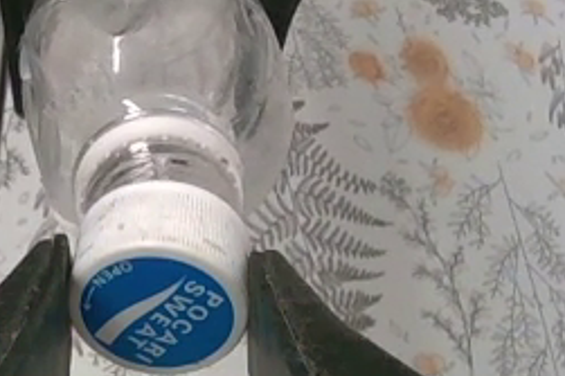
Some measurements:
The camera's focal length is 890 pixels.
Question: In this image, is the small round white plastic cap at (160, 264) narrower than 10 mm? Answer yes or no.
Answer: No.

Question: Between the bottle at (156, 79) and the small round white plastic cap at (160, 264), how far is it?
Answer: 52 mm.

